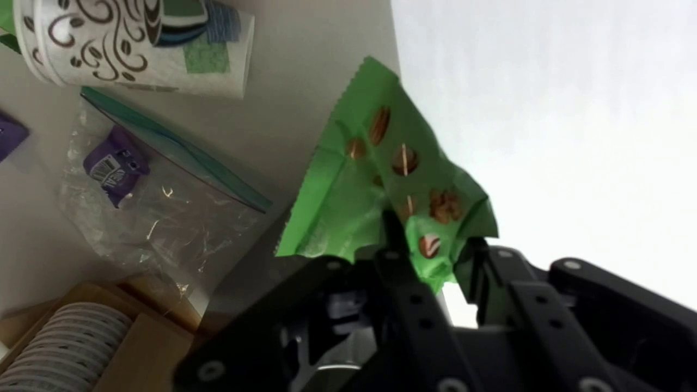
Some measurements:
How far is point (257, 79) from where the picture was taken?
0.325 m
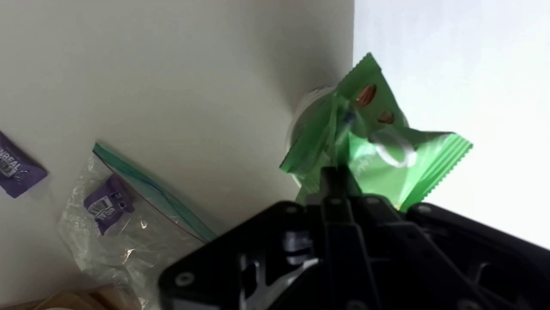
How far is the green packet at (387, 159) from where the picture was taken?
0.158 m
